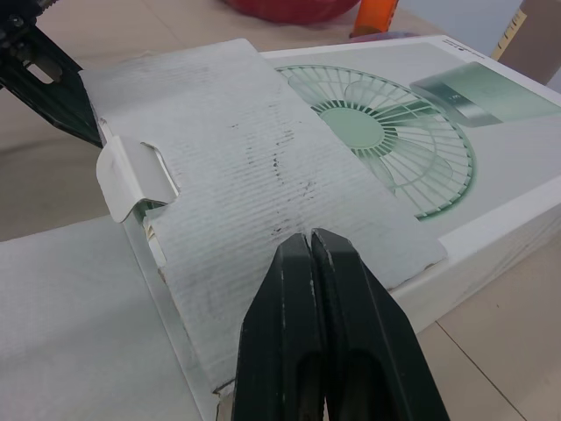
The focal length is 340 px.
How far away from the viewer does the point at column 220, row 73 sit, in cm?
Answer: The camera is 15.4 cm from the point at column 220, row 73.
Quick sanity check: the point at column 292, row 206 more than 20 cm out from the camera? Yes or no?
Answer: No.
Which object, the point at column 473, row 69 or the point at column 312, row 96, has more distance to the camera?
Answer: That would be the point at column 473, row 69.
how far away is the point at column 220, row 73 from the point at column 292, row 206
(Unit: cm)
Answer: Approximately 8.0 cm.
How far into the scene is the point at column 487, row 184, counting from the camera, in cm?
Answer: Roughly 13.4 cm.
Say whether the point at column 152, row 232 is located less than 20 cm from the camera that shot this. Yes or no?
Answer: Yes.
Need depth of the point at column 357, row 309 from the camera. (Unit: cm)
Answer: It's about 6.5 cm away.
